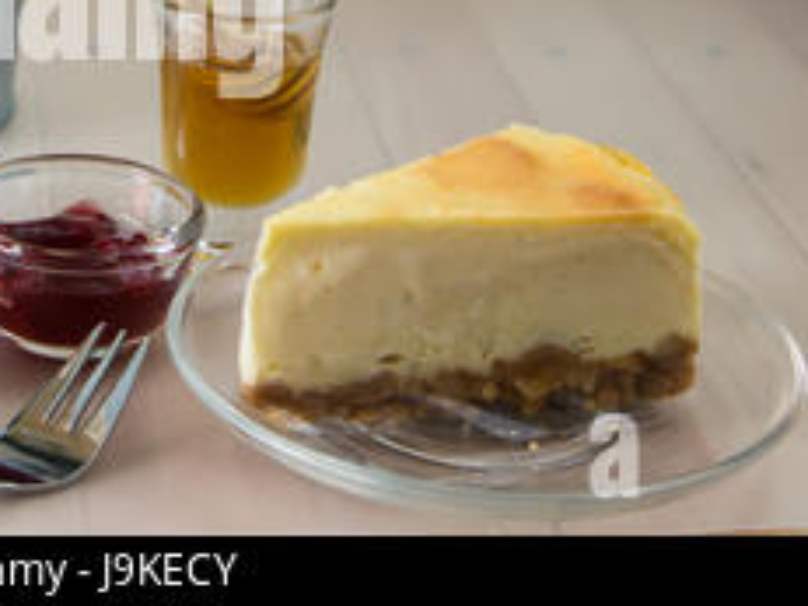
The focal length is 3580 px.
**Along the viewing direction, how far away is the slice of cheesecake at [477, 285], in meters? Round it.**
about 0.83 metres

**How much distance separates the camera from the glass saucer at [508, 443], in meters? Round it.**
about 0.81 metres

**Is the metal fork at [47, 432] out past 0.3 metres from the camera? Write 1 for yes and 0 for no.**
1

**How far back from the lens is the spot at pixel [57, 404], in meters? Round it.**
about 0.82 metres

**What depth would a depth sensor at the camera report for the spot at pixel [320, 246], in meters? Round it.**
about 0.82 metres

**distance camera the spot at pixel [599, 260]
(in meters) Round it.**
about 0.83 metres

